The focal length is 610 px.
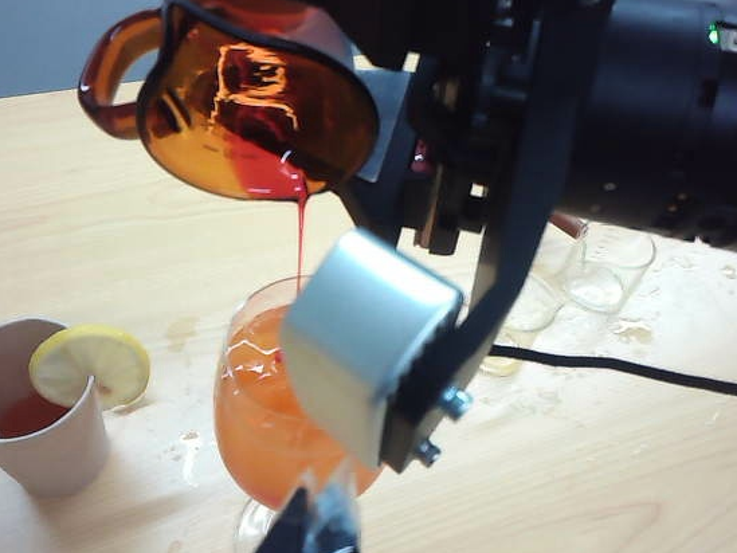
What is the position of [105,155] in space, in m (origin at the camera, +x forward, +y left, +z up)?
(0.575, 0.247, 0.114)

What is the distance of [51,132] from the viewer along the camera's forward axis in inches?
23.12

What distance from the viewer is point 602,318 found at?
50.5 cm

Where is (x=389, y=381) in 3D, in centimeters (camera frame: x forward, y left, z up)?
(9.5, -0.3, -1.7)

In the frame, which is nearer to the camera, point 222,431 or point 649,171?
point 649,171

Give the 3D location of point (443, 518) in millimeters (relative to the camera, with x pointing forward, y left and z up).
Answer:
(384, -47, -152)

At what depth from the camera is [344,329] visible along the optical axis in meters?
0.096

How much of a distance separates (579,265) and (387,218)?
0.402 m

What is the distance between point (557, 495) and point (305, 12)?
35.7cm

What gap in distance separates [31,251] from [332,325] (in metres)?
0.473

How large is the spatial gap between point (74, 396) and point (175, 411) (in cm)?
9.4

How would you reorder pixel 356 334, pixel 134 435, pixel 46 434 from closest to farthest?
pixel 356 334
pixel 46 434
pixel 134 435

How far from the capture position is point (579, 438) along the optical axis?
0.431 m

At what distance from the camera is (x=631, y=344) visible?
0.491m

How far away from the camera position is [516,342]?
0.480 meters

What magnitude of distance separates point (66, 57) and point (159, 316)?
419 mm

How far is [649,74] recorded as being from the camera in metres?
0.137

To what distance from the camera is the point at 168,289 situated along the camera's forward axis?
0.479 m

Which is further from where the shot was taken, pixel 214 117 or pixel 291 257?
pixel 291 257

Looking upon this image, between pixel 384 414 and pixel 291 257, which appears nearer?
pixel 384 414

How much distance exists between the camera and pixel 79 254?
1.616 feet

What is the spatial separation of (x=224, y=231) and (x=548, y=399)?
0.297 meters

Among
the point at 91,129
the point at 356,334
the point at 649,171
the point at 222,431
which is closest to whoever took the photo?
the point at 356,334
